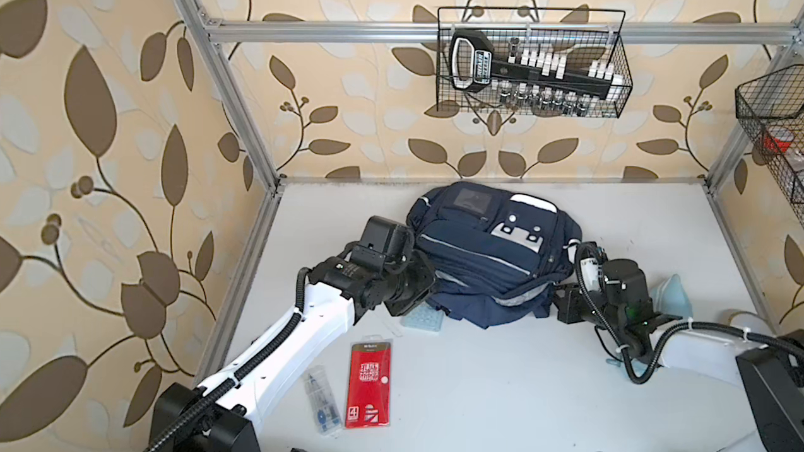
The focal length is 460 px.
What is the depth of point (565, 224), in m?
1.077
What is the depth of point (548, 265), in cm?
95.4
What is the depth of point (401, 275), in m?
0.702
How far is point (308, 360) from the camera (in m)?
0.474
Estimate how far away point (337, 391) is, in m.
0.881
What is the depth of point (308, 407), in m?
0.861
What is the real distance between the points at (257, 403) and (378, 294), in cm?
20.4
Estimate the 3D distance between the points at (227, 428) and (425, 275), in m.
0.373
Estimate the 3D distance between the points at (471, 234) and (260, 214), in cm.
60.3
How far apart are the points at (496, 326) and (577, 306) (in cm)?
14.9
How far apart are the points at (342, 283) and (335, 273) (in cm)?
2.3
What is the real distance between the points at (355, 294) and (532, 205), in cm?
63.3
